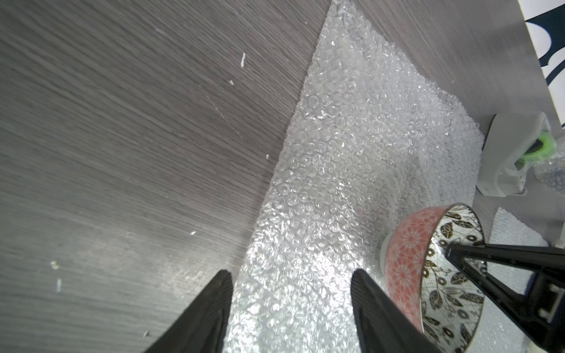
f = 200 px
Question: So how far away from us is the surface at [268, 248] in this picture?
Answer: I'd say 15.6cm.

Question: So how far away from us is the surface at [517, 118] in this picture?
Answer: I'd say 28.5cm.

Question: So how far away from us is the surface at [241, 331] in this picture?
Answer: I'd say 15.1cm.

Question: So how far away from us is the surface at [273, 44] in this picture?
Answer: I'd say 14.7cm.

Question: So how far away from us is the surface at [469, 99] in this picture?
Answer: I'd say 27.3cm.

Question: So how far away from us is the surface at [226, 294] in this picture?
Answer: I'd say 9.0cm.

